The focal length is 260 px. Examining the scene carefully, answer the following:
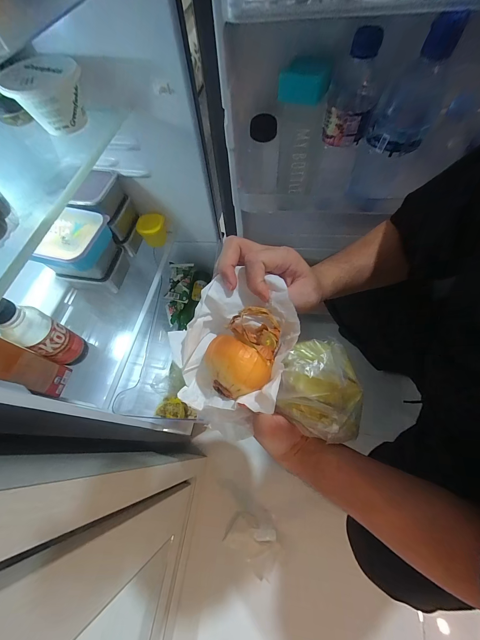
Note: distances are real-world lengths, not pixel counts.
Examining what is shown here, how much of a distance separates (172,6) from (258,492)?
36.89 inches

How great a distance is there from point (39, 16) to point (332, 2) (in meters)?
0.399

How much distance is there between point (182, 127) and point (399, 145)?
34.5 cm

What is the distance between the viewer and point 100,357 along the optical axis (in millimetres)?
732

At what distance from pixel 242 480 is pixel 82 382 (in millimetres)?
500

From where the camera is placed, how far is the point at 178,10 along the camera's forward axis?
341 millimetres

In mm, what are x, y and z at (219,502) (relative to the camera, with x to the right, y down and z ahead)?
(-54, 471, 662)

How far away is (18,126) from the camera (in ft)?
1.397

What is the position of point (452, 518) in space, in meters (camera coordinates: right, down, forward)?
(0.224, 0.210, 0.272)

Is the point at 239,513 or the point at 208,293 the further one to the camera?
the point at 239,513

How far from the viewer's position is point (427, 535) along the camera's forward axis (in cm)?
26.6

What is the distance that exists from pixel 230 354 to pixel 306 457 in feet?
0.575

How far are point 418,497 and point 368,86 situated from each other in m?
0.505

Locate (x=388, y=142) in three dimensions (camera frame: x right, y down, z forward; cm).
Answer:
(20.0, -23.9, 34.6)

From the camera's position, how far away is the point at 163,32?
1.116ft

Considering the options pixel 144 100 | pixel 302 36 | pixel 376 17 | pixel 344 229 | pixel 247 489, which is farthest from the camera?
pixel 247 489

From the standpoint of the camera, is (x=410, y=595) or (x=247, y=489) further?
(x=247, y=489)

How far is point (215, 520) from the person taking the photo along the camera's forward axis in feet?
2.094

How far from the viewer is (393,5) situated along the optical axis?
0.247 m

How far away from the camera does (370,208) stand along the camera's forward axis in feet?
1.493

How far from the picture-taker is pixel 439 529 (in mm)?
267

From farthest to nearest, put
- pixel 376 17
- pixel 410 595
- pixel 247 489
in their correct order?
pixel 247 489 > pixel 410 595 > pixel 376 17

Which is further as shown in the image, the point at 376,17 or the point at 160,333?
the point at 160,333
